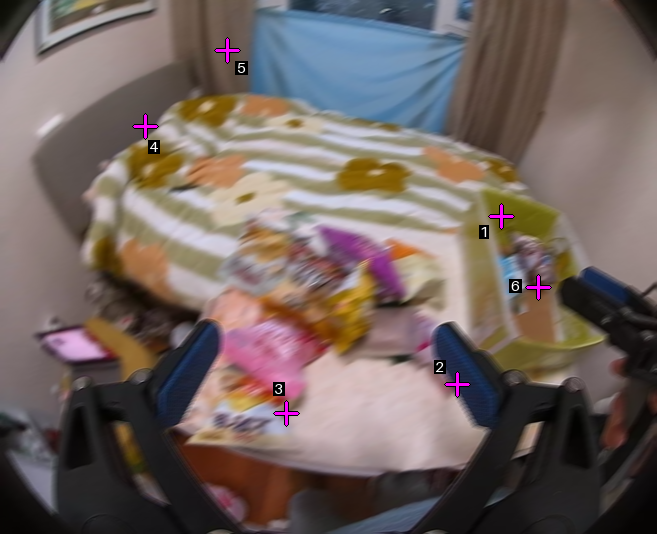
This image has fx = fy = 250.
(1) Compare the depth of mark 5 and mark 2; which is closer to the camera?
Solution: mark 2
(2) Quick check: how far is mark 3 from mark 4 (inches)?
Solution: 50.7 inches
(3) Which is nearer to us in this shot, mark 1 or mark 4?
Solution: mark 1
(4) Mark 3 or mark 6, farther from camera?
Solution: mark 6
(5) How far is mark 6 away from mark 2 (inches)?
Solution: 20.1 inches
